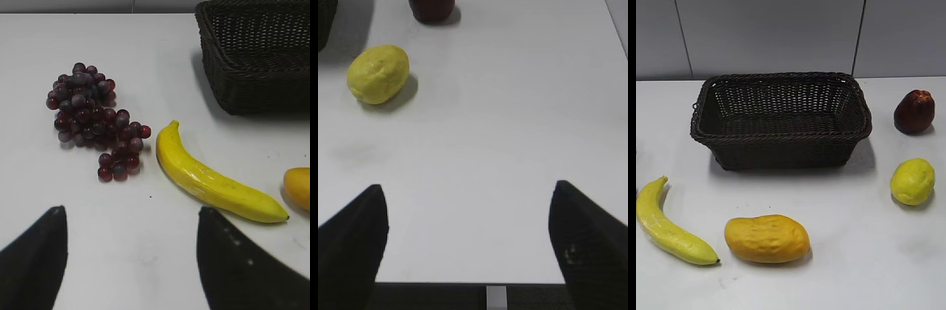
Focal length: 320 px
is the grape at (93,116) on the gripper's right side
Reply YES or NO.
NO.
How far do the fingertips need to slide left or right to match up with the banana at (208,181)? Give it in m. Tell me briefly.
Roughly 0.092 metres right.
Please estimate how far the grape at (93,116) lies ahead of the gripper tips along its pointing axis. Give it in m. Tell me briefly.
Roughly 0.292 metres.
Along the gripper's pointing direction, how far is the fingertip plane from the banana at (208,181)? Give it in m. Tell me briefly.
Roughly 0.230 metres.
